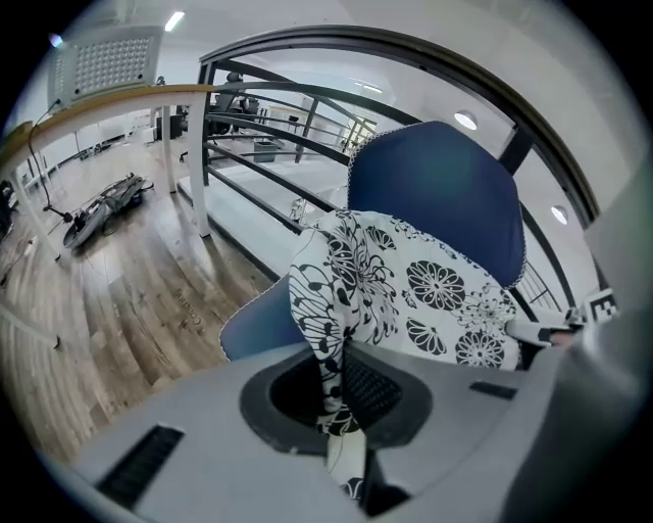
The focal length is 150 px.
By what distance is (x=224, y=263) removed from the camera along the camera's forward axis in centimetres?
69.9

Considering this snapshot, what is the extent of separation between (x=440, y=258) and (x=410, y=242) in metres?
0.06

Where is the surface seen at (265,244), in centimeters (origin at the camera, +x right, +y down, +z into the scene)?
(-31.8, -9.7, 75.6)

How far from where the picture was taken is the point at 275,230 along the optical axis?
839 mm

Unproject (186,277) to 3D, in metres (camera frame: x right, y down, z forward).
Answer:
(-0.670, 0.066, 0.577)

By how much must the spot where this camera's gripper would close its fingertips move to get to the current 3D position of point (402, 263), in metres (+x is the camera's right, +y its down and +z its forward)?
(0.099, -0.054, 0.098)

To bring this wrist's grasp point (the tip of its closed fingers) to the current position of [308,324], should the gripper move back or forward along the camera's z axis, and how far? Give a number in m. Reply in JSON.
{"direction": "back", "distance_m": 0.021}

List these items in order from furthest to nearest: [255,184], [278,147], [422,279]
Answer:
[278,147] → [255,184] → [422,279]

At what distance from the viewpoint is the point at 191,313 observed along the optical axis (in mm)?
500

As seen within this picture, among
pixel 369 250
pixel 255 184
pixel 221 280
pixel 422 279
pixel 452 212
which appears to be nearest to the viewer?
pixel 369 250

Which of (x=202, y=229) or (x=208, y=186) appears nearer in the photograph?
(x=202, y=229)

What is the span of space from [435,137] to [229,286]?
0.89m

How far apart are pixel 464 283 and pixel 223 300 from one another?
0.78 metres

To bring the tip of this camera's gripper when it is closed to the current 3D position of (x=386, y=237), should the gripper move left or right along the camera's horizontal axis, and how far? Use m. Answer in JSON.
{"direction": "right", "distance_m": 0.072}

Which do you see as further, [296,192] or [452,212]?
[296,192]

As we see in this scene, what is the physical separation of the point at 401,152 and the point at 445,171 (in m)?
0.10

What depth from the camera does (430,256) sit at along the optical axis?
0.21 m

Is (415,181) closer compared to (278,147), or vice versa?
(415,181)

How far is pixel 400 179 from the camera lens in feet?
0.95

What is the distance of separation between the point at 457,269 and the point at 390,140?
11.20 inches

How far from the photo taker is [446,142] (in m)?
0.24

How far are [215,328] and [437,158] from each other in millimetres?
875

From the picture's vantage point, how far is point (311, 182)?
1863 mm

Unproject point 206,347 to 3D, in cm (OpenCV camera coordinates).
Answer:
(-45.6, 31.8, 44.9)

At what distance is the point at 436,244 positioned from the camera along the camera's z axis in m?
0.22

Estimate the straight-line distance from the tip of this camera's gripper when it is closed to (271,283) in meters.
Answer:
0.68

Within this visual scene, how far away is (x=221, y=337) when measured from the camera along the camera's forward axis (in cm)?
18.1
